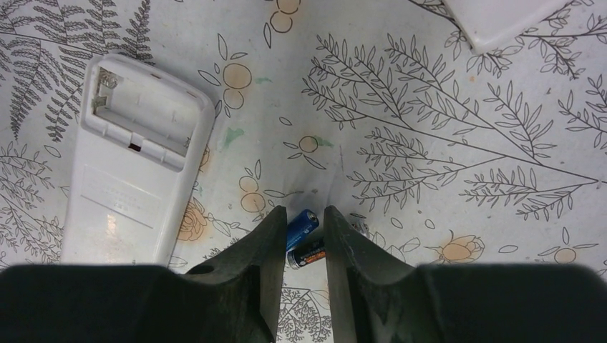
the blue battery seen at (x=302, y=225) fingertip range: 0.6 centimeters
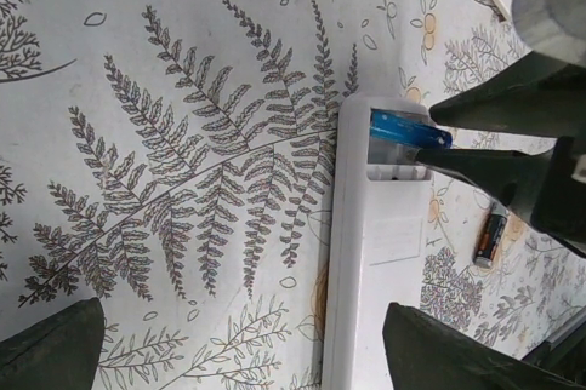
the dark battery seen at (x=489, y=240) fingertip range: 22.1 centimeters
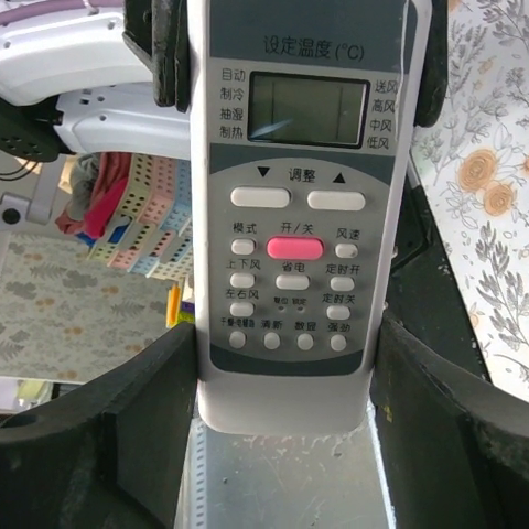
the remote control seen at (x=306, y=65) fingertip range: 7.8 centimeters
